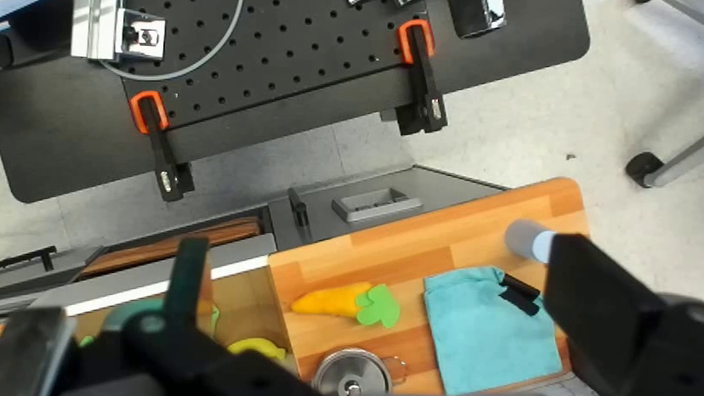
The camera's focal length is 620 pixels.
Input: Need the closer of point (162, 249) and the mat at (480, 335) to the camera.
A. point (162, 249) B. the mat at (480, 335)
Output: B
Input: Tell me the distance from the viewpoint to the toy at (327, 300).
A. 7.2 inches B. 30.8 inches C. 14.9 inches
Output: B
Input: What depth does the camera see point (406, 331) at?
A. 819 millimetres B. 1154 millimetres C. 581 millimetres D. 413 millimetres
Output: A
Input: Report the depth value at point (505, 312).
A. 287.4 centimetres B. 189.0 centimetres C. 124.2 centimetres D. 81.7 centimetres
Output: D
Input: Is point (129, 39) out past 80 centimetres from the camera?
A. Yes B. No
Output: B
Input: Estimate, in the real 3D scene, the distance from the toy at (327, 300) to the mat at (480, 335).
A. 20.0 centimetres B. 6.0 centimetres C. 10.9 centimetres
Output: A
